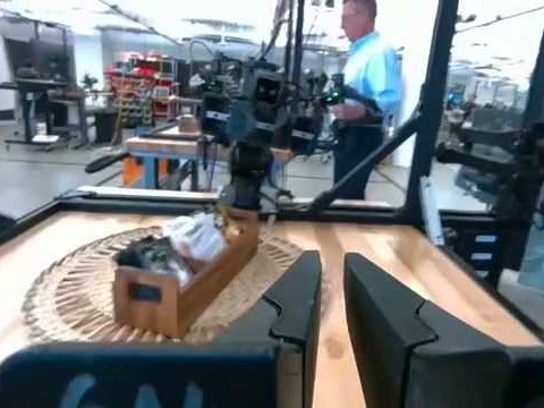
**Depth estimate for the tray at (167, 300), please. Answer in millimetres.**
367 millimetres

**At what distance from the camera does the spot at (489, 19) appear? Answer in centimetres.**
347.0 centimetres

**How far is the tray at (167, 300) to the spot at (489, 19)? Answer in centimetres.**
430.7 centimetres

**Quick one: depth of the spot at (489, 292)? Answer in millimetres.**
480 millimetres

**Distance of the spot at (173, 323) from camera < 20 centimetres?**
no

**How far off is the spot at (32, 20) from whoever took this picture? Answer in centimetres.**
446.9 centimetres

